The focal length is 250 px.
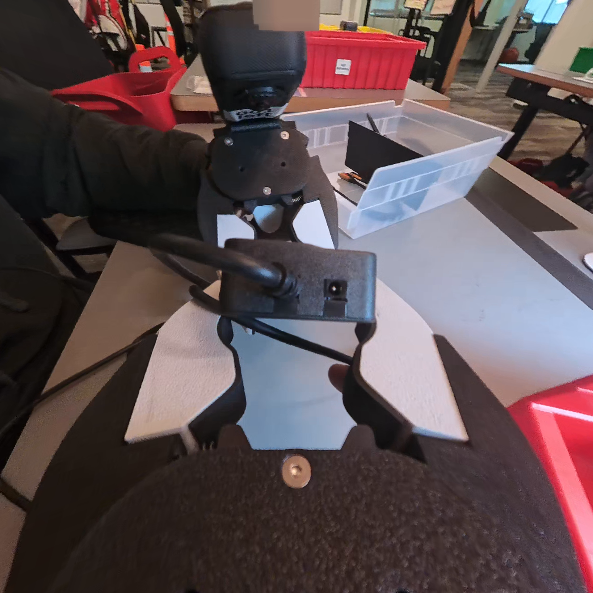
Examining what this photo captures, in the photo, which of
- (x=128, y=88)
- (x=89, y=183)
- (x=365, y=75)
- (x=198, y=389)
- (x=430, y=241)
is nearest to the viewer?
(x=198, y=389)

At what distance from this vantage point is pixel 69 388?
0.20 metres

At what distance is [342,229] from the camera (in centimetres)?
35.7

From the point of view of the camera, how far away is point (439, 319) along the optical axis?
0.884 ft

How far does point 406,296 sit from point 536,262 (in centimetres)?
20.7

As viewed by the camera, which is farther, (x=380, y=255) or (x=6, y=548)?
(x=380, y=255)

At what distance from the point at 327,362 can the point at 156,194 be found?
29.4 centimetres

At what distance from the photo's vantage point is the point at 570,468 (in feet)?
0.46

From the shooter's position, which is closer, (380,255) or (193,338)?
(193,338)

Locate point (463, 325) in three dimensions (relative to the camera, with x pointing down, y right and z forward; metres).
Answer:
(0.031, 0.178, 0.265)

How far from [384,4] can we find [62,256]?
6.68m

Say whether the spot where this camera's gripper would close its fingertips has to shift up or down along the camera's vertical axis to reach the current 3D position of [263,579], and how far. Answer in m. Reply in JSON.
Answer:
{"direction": "down", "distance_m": 0.051}

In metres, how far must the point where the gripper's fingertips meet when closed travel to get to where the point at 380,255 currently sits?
0.23

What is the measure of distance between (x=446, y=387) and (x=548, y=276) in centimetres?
38.3

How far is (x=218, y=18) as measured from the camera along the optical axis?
9.4 cm

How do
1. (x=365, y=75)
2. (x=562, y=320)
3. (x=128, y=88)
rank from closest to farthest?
(x=562, y=320) → (x=365, y=75) → (x=128, y=88)

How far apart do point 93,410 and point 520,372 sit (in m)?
0.31

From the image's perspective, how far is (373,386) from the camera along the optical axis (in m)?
0.07

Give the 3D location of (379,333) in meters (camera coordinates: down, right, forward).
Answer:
(0.013, 0.030, 0.090)

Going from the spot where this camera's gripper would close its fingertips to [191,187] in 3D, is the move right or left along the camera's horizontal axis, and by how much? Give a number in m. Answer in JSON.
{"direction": "left", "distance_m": 0.128}

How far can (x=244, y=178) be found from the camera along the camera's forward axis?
0.583 ft

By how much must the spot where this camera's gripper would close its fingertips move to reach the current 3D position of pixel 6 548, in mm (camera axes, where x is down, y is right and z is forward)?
(156, -170, 2)

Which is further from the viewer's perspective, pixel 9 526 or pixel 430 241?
pixel 430 241

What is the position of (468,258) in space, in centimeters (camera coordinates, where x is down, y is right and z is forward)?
(-5.2, 23.5, 33.9)

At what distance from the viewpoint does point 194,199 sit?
0.32m

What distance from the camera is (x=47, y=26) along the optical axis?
2.424 feet

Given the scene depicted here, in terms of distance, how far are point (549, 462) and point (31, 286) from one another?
42.3 cm
